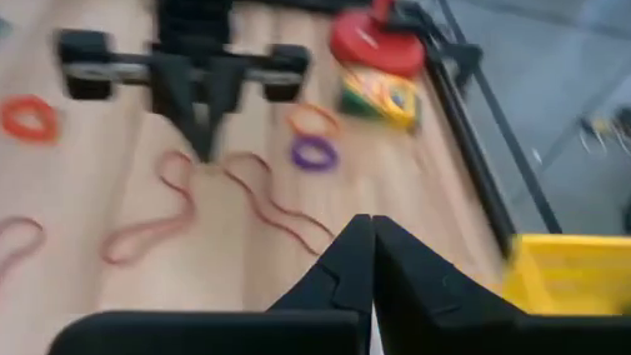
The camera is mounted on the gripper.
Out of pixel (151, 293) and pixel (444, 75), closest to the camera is pixel (151, 293).
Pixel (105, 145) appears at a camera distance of 411 mm.
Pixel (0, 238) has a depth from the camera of 338 mm.
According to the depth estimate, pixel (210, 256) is 365 mm from the camera.
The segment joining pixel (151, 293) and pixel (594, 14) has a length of 3981 mm.
